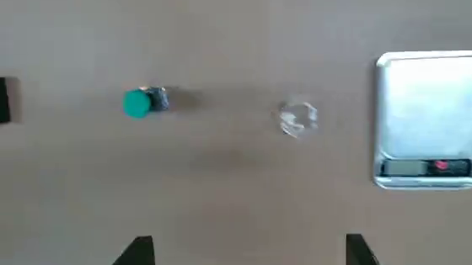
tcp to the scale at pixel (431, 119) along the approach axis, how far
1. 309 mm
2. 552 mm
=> 1
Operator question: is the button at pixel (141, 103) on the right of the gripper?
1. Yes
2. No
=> 2
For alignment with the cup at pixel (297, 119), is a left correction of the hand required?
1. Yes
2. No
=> 2
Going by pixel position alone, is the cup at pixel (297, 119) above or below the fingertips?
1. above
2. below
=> 1
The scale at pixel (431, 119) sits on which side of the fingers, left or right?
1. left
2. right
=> 2
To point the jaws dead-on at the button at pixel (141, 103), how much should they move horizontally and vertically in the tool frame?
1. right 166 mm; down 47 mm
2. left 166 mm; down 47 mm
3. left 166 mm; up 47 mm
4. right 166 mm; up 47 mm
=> 3
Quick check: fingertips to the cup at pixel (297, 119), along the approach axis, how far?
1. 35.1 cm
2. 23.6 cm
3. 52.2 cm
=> 1
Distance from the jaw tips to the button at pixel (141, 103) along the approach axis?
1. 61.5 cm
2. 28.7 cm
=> 2
